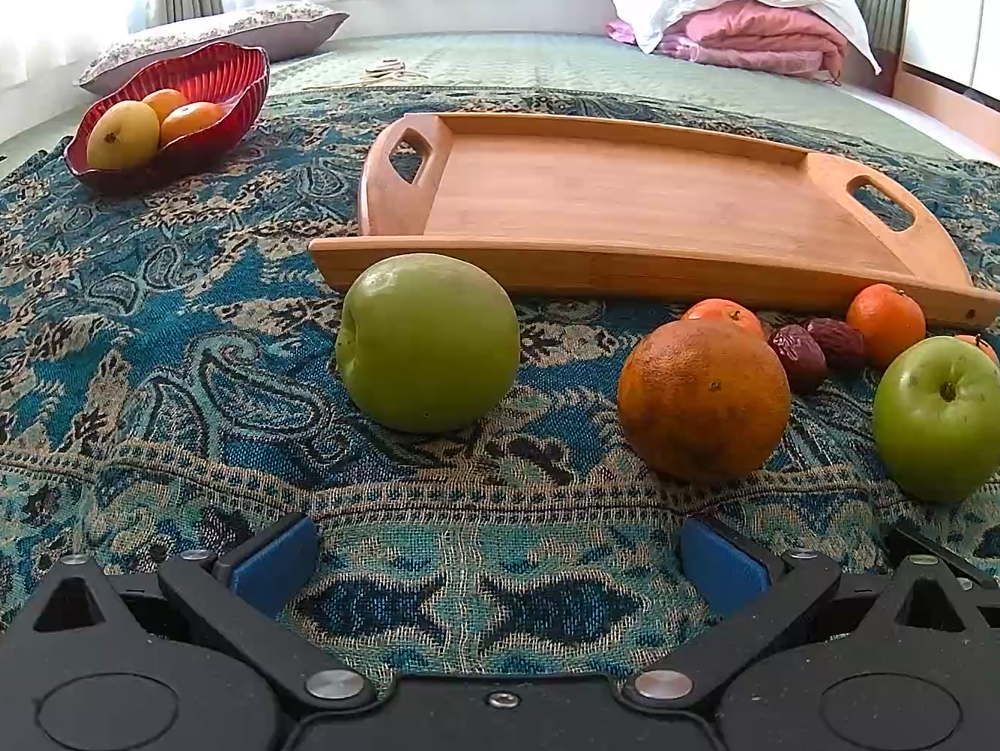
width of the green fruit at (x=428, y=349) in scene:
5.4 centimeters
